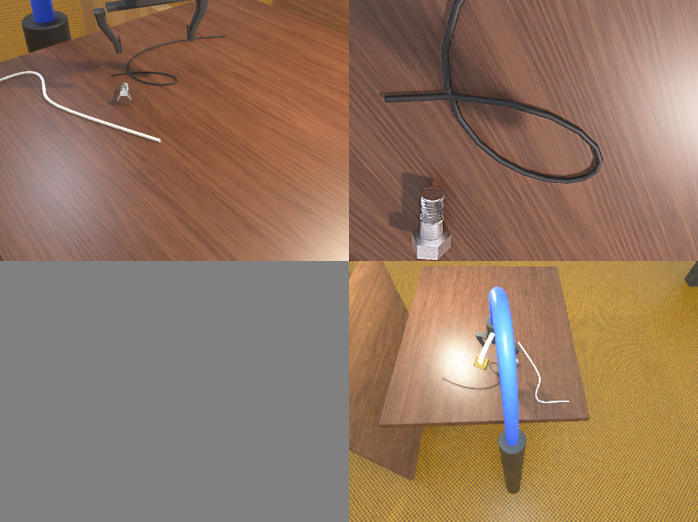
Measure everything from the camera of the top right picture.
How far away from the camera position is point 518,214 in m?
0.20

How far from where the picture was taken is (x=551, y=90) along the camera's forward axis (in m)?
0.16

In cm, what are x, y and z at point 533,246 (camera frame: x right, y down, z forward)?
(0.6, 7.2, 21.0)

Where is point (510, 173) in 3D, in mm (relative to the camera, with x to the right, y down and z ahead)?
(-7, 23, 181)

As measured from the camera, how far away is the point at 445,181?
183mm

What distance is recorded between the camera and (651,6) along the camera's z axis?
0.14 metres

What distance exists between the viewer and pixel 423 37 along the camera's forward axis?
0.477 feet

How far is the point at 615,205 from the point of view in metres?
0.19

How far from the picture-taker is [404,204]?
0.625ft

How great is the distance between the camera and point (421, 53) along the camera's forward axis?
0.488 ft

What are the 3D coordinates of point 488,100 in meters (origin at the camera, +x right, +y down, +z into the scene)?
(-0.016, -0.014, 0.157)

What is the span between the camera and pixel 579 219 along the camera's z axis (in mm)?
199
